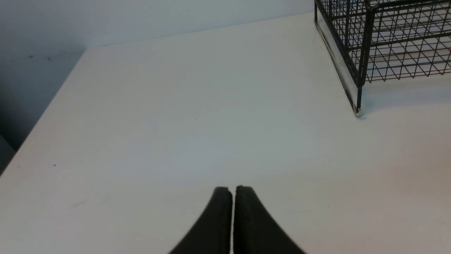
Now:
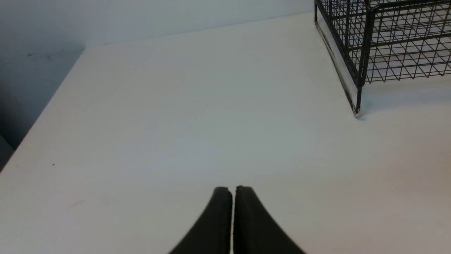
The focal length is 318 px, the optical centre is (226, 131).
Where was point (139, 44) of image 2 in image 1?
[139, 45]
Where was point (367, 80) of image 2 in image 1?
[367, 79]
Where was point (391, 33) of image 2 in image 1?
[390, 33]
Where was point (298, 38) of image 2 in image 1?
[298, 39]
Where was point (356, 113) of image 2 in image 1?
[356, 112]
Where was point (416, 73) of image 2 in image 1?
[416, 72]
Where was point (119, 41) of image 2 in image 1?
[120, 42]
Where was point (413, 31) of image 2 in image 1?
[412, 30]
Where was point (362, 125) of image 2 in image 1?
[363, 125]
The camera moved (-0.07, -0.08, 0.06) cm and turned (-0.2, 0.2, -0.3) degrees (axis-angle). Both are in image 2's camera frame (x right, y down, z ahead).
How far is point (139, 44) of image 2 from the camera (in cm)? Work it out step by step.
Same point in image 1: (139, 45)
Lens distortion: small
Without the rotation = (139, 45) rotated by (0.2, -0.2, 0.3) degrees = (138, 43)
Shift in x = 138 - 139 = -1 px, too small to triangulate
Depth: about 58.2 cm
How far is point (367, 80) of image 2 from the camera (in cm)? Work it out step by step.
Same point in image 1: (367, 79)
Lens distortion: small
Without the rotation = (367, 79) rotated by (0.2, -0.2, 0.3) degrees = (366, 79)
Shift in x = 366 - 367 = -1 px, too small to triangulate
Depth: about 39.1 cm
